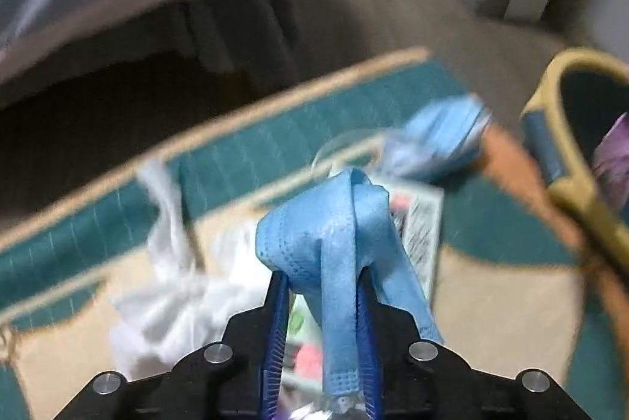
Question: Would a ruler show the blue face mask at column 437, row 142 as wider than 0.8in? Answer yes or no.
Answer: yes

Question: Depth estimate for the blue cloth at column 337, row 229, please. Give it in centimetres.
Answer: roughly 11.0cm

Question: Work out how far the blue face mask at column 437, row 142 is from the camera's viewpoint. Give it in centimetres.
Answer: roughly 22.6cm

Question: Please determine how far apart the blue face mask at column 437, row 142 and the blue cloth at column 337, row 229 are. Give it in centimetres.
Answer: roughly 14.2cm

